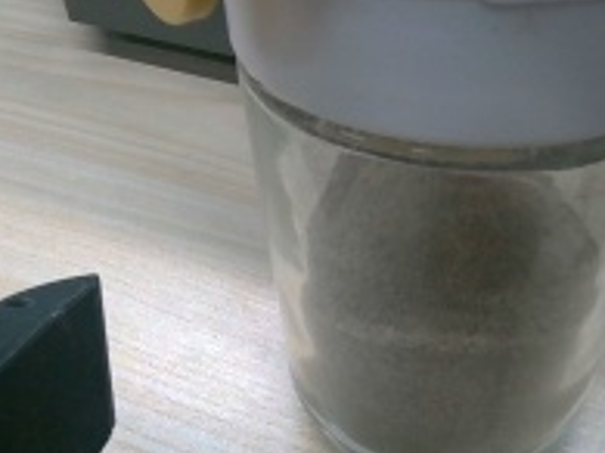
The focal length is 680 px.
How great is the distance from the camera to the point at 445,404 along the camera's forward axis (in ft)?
0.362

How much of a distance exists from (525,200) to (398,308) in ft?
0.087

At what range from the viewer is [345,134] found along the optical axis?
0.081 m

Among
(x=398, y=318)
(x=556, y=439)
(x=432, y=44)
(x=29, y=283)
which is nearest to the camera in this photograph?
(x=432, y=44)

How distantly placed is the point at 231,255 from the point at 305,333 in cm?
7.9

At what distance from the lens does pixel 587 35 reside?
0.066m

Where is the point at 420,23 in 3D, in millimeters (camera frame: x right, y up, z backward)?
(12, 20, -67)

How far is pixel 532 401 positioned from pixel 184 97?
19.3 cm

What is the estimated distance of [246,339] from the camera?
169 mm

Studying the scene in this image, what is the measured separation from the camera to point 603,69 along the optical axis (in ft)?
0.224

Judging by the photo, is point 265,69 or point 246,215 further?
point 246,215

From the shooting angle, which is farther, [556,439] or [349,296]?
[556,439]

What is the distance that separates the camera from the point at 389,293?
0.097 metres

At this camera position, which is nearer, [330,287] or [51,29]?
[330,287]

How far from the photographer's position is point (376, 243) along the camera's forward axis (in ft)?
0.299

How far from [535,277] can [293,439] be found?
0.249 feet

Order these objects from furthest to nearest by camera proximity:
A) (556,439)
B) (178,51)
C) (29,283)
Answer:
(178,51) → (29,283) → (556,439)

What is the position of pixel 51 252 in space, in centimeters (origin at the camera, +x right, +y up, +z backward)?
(-7.1, -0.8, -20.1)

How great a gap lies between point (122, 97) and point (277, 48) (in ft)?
0.664

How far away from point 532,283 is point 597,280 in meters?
0.012

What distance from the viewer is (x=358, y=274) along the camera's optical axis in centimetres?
9.7

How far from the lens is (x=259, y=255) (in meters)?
0.193

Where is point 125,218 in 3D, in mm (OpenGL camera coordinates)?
(-53, 2, -210)
